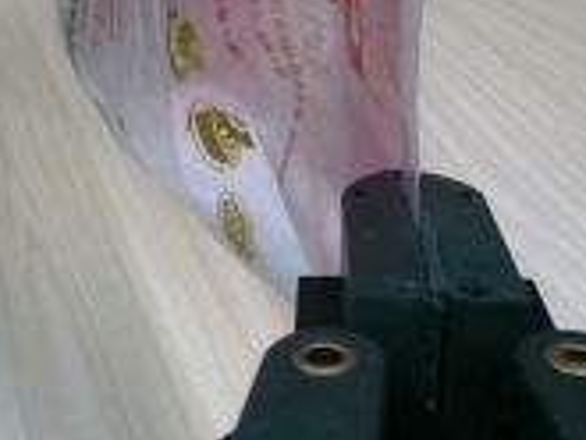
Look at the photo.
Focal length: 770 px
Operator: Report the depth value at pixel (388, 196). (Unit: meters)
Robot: 0.107 meters.
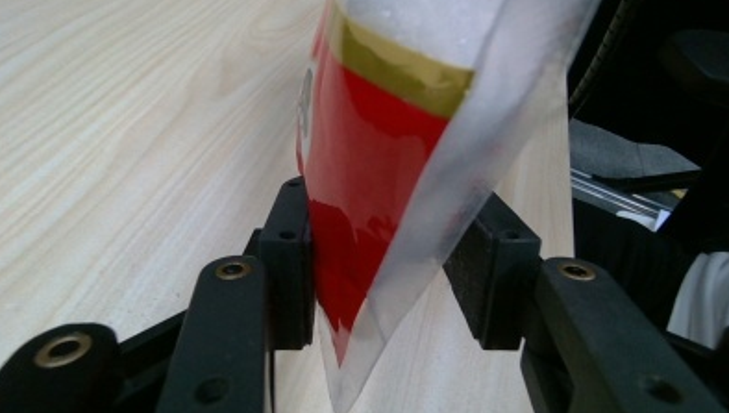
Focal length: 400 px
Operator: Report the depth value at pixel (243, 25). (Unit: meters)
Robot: 0.319 meters.
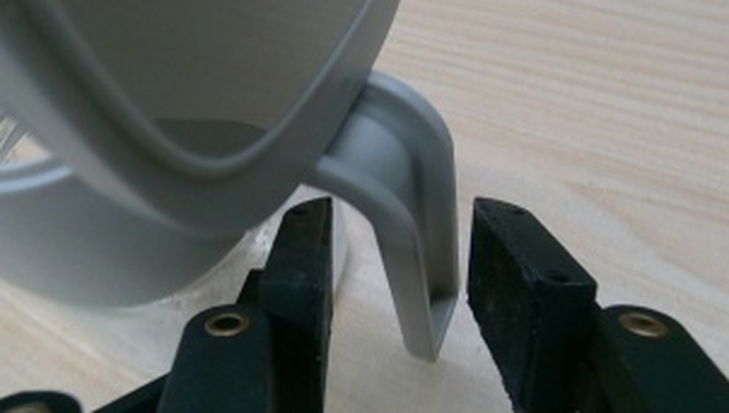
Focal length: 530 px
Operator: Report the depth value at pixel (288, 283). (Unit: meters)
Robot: 0.073 meters.
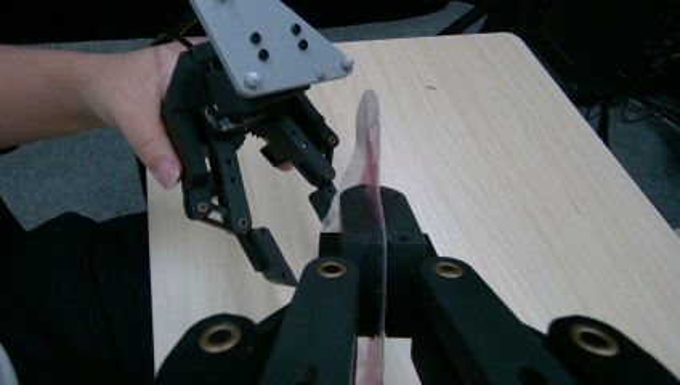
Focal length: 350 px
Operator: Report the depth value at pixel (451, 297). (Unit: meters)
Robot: 0.062 meters.
